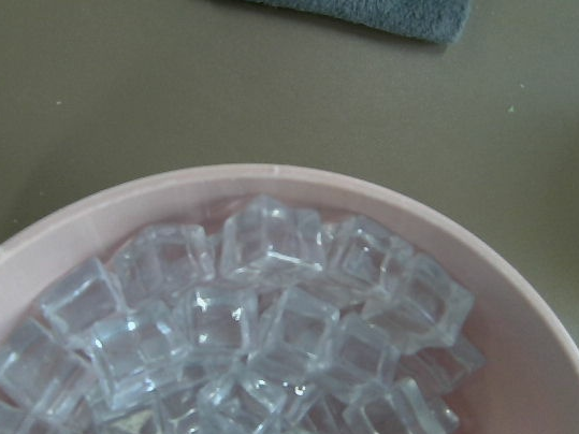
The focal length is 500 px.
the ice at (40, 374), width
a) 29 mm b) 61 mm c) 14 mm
a
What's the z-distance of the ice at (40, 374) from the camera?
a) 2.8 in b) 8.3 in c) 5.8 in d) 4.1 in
c
